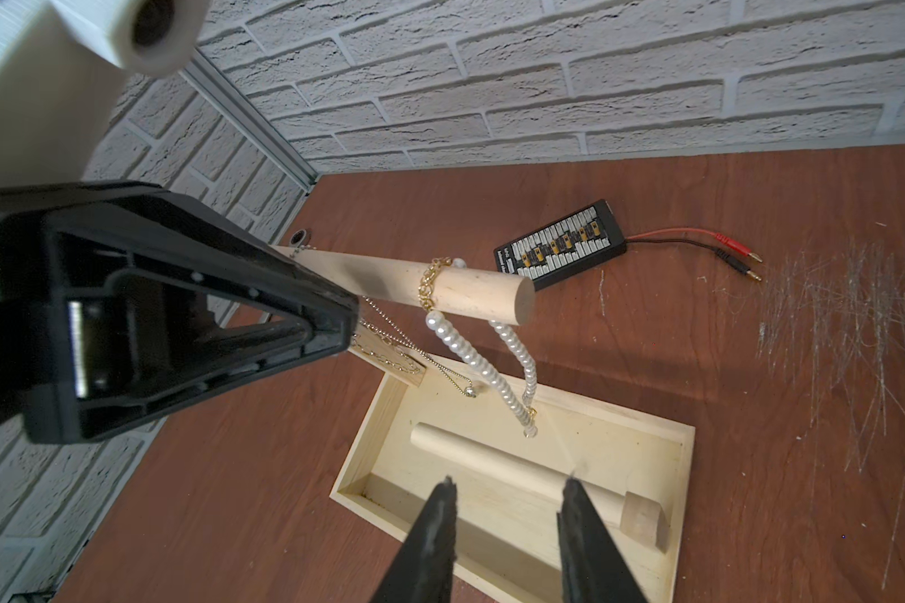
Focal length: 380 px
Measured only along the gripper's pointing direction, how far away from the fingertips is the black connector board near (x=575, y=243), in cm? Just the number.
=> 33.7
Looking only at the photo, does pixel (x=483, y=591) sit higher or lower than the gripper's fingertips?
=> lower
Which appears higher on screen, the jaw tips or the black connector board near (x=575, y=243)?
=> the black connector board near (x=575, y=243)
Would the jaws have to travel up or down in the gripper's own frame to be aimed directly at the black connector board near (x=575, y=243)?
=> down
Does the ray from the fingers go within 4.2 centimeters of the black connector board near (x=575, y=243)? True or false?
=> false
